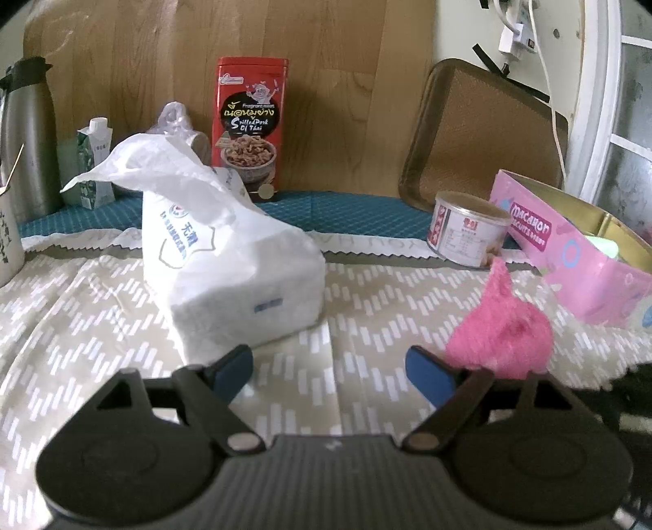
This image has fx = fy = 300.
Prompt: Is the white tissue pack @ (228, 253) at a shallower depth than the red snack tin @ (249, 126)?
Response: yes

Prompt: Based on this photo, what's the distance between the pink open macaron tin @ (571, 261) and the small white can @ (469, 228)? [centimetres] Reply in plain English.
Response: I get 12 cm.

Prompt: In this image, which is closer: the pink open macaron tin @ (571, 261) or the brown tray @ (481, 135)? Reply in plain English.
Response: The closer one is the pink open macaron tin.

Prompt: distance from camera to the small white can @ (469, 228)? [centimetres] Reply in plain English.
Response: Maybe 26 cm.

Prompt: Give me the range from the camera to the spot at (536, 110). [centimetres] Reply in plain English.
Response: Roughly 42 cm from the viewpoint.

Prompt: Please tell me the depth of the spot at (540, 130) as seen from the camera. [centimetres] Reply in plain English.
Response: 43 cm.

